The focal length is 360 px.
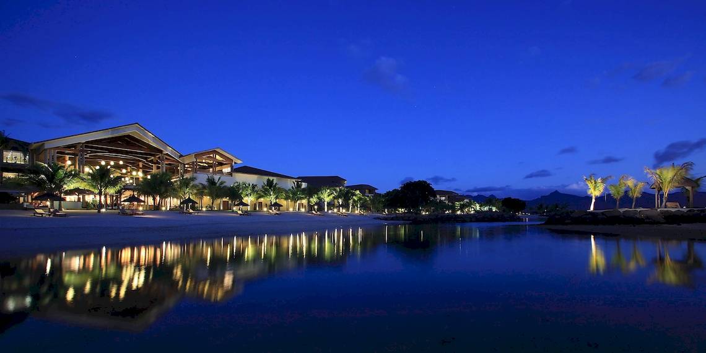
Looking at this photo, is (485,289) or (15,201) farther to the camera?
(15,201)

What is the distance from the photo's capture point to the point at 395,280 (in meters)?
14.0

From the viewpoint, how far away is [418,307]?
32.7 feet

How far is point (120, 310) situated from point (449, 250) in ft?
65.8

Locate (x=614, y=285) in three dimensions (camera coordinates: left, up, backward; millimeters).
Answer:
(-9361, -3888, -12742)

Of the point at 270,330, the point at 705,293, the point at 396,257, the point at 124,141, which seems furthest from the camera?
the point at 124,141

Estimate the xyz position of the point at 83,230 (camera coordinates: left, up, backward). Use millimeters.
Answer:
(20044, -4037, -26531)

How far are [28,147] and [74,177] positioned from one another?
687 inches

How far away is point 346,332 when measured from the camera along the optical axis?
778 cm

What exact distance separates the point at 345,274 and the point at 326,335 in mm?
7689

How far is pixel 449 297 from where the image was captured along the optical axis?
36.6 feet

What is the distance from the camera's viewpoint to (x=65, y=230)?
84.9 feet

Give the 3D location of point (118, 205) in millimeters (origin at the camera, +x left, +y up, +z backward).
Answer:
(35457, -4450, -53875)

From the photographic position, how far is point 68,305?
961 cm

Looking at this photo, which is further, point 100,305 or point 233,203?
point 233,203

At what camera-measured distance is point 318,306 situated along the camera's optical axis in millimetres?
9953

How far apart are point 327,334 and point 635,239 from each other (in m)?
33.8

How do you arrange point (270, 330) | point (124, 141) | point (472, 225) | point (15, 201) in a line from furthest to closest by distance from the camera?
point (472, 225) → point (124, 141) → point (15, 201) → point (270, 330)

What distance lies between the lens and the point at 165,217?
132 feet

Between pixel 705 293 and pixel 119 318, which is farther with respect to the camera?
pixel 705 293

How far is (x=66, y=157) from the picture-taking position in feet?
184

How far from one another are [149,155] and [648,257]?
67886 mm

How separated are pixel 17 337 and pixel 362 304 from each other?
25.5 feet
